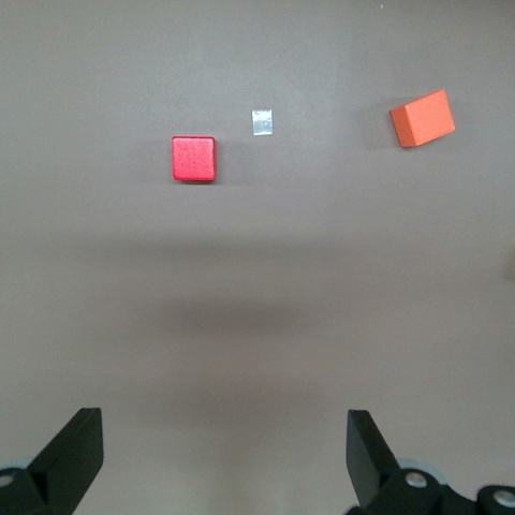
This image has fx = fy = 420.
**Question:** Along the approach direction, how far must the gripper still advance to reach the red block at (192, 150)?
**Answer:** About 0.337 metres

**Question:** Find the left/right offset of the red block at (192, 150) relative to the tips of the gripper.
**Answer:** Left: 0.060 metres

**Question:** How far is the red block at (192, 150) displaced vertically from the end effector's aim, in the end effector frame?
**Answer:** Up: 0.164 metres

